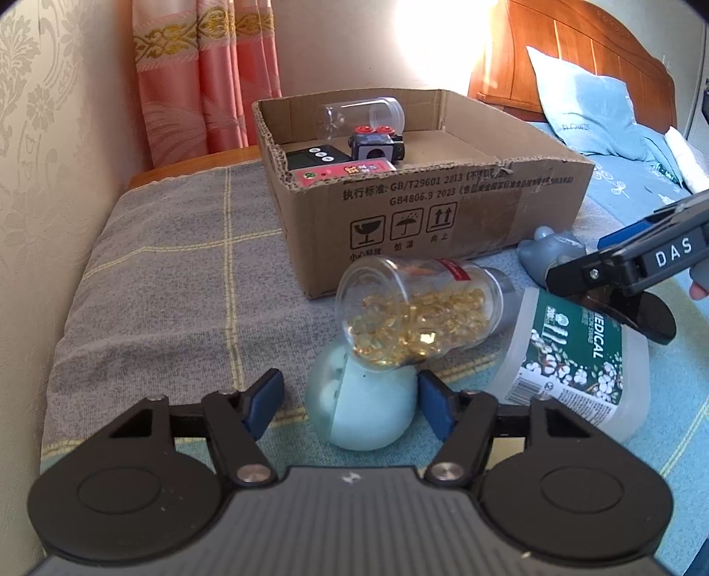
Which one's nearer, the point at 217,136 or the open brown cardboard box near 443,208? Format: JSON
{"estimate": "open brown cardboard box near 443,208"}
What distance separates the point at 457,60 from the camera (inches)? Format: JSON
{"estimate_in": 36.4}
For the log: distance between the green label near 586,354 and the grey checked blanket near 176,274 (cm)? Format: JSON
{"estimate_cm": 24.9}
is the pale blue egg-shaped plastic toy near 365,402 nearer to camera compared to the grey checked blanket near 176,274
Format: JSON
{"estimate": true}
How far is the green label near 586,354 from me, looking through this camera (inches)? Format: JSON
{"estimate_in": 4.9}
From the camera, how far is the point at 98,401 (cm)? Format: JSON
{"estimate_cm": 14.0}
